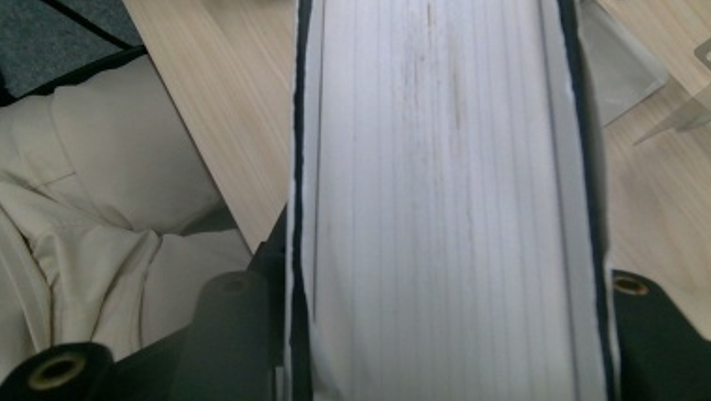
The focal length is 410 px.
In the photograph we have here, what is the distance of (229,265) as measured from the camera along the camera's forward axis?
0.420 m

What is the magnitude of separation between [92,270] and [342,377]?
39.1 cm

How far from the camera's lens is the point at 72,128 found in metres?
0.408

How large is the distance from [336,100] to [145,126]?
1.341 feet

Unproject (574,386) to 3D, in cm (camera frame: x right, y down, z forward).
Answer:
(3.3, 2.8, 6.0)

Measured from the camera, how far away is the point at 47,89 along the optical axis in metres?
0.535

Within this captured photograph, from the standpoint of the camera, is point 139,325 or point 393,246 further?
point 139,325

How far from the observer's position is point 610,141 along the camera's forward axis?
278 mm

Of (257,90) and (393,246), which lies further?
(257,90)

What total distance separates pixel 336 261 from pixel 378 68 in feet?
0.111

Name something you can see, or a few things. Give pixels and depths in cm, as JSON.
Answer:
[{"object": "pages", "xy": [443, 184], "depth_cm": 6.7}]

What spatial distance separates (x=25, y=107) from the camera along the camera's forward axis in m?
0.422

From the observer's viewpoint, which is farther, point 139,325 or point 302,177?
point 139,325

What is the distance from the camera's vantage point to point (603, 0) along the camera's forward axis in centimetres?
29.6

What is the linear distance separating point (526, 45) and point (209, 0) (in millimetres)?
341

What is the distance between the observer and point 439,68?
69 mm

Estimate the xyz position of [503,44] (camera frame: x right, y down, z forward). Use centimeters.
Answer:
(2.5, -2.7, 6.8)

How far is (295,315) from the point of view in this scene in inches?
2.68
